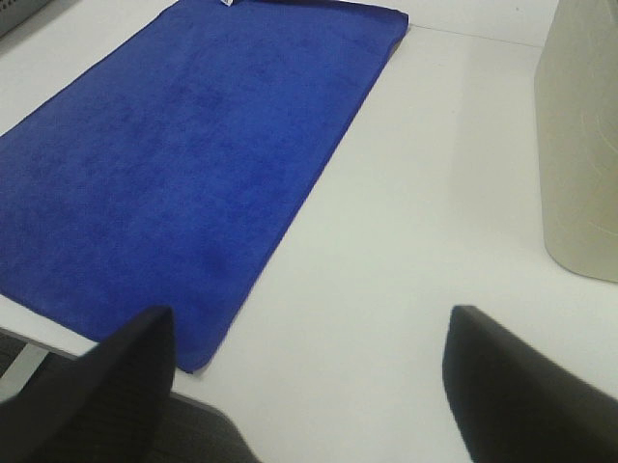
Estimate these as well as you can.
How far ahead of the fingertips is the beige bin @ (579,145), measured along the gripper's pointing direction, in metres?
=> ~0.269 metres.
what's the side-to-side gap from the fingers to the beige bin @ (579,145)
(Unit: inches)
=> Right: 8.5 inches.
